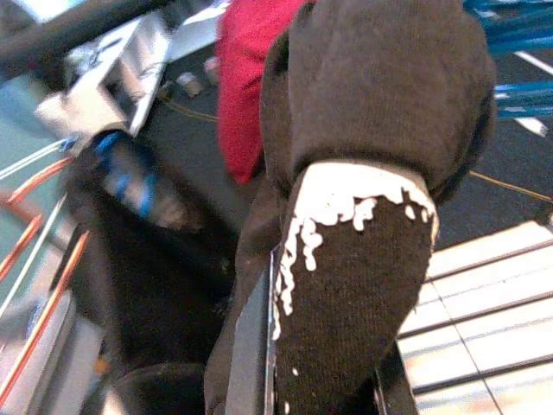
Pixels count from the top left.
Report the point-to-point distance between the point at column 253, row 325 and the point at column 370, row 79. Measure in inches. A rough figure will do. Answer in a sentence.
The point at column 253, row 325 and the point at column 370, row 79 sit about 2 inches from each other.
Report the point-to-point distance between the point at column 392, row 322 and the point at column 244, row 369. Measure in inches. A rough figure will do. Answer in a sentence.
The point at column 392, row 322 and the point at column 244, row 369 sit about 1 inch from each other.
Report the point-to-point distance between the point at column 236, row 351 and the point at column 420, row 130. Measure in inches. A rough figure will do. Answer in a sentence.
The point at column 236, row 351 and the point at column 420, row 130 sit about 2 inches from each other.
Would the point at column 253, row 325 be more than 3.5 inches from the camera in this shot? (Y/N)
N
Is the point at column 244, row 369 in excess of 5.7 inches from the lens? (Y/N)
N
